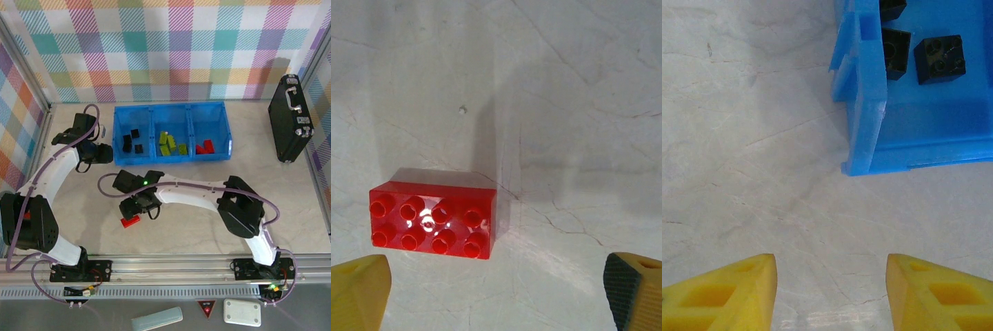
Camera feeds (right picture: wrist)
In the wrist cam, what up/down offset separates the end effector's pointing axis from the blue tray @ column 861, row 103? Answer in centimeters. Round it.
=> Up: 4 cm.
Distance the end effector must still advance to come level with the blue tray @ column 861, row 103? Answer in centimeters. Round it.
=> 5 cm.
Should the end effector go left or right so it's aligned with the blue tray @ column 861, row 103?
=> Right.
